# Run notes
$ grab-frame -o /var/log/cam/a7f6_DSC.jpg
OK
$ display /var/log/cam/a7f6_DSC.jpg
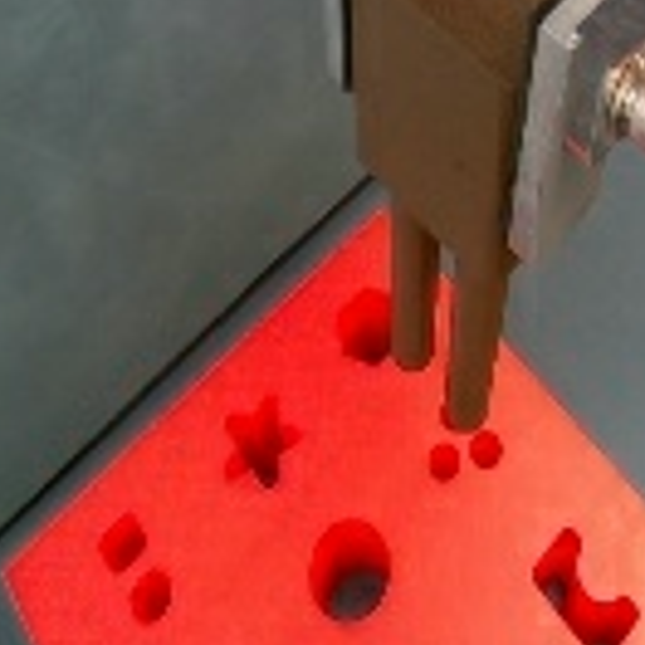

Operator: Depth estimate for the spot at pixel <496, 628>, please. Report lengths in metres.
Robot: approx. 0.32 m
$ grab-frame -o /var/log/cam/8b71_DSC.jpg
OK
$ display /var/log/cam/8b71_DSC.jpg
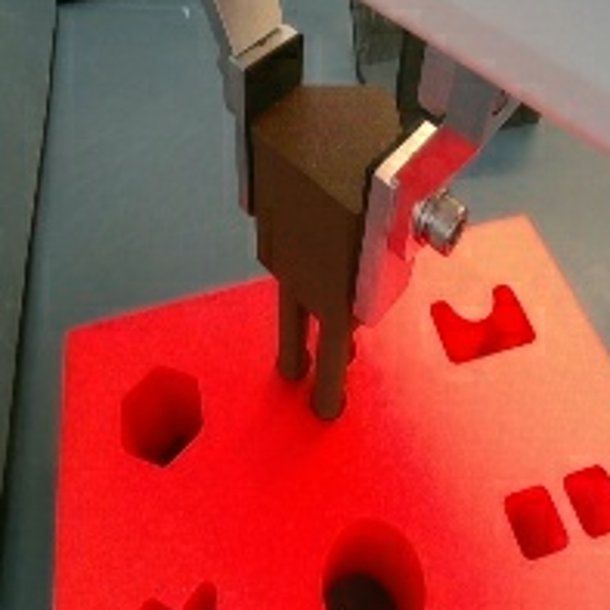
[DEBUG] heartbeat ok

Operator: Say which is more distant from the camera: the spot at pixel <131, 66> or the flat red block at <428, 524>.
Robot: the spot at pixel <131, 66>
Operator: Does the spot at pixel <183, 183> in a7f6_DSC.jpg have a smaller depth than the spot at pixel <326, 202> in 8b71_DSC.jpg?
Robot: no
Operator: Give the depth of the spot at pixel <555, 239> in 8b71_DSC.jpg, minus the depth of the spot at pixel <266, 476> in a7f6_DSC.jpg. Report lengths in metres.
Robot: -0.10 m
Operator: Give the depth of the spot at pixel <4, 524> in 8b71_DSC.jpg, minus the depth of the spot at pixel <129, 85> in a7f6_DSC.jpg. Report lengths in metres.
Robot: -0.20 m
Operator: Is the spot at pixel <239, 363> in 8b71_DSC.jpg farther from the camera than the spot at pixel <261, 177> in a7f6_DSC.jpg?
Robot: no
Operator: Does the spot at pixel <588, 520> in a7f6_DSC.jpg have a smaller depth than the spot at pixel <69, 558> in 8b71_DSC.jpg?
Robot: no
